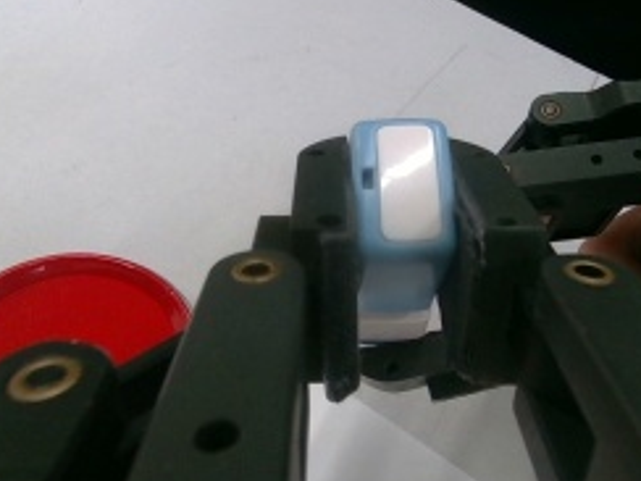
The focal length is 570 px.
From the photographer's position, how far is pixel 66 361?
65 millimetres

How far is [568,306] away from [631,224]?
10.9cm

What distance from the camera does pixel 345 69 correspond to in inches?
13.73

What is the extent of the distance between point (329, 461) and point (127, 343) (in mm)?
75

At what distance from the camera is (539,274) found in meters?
0.078

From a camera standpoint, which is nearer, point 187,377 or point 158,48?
point 187,377

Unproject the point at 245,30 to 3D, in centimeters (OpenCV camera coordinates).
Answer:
(-4.5, -12.9, 35.0)

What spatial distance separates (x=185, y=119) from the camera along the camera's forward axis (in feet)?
0.923

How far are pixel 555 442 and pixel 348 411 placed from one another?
13.0 cm

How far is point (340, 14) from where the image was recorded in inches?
15.51

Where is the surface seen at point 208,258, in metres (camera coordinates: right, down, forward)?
(-0.044, 0.007, 0.229)

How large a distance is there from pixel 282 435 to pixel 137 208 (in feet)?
0.652

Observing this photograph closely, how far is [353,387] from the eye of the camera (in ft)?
0.307

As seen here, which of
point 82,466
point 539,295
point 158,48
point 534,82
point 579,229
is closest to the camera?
point 82,466

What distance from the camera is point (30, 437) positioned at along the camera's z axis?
0.180ft

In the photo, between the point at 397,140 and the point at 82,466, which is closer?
the point at 82,466

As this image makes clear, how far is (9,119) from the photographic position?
252mm

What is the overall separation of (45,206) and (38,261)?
1.76 inches

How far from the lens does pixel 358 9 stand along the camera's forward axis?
404 millimetres

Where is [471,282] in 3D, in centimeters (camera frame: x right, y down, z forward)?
(2.3, 0.6, 8.6)

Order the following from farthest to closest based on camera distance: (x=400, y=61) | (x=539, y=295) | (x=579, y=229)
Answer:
(x=400, y=61)
(x=579, y=229)
(x=539, y=295)

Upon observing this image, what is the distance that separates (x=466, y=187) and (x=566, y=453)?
43 millimetres
